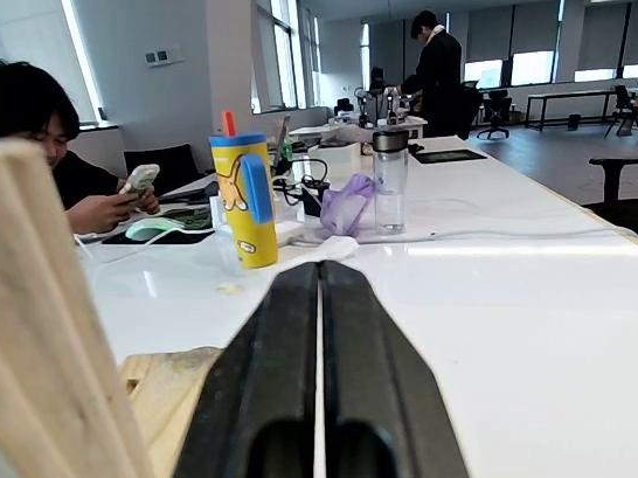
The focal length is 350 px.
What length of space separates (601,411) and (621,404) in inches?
0.77

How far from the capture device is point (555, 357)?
0.329 m

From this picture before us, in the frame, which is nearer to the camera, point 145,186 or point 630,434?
point 630,434

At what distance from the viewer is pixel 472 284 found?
0.473 metres

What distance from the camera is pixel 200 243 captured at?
72.7cm

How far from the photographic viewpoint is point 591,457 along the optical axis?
0.764ft

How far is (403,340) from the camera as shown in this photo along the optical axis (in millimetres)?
64

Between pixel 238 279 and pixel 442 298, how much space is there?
0.980 feet

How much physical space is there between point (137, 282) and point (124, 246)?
226 mm

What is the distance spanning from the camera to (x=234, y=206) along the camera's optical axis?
558mm

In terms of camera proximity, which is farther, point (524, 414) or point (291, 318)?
point (524, 414)

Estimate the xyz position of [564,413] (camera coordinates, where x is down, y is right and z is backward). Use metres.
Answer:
(0.133, 0.188, -0.269)

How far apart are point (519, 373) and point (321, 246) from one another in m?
0.370

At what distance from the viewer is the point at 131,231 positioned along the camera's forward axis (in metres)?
0.789

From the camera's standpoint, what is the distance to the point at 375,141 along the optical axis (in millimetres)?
652

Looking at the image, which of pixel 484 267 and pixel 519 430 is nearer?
pixel 519 430

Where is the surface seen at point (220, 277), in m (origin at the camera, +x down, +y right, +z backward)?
(0.062, -0.159, -0.563)

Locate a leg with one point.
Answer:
(36, 337)
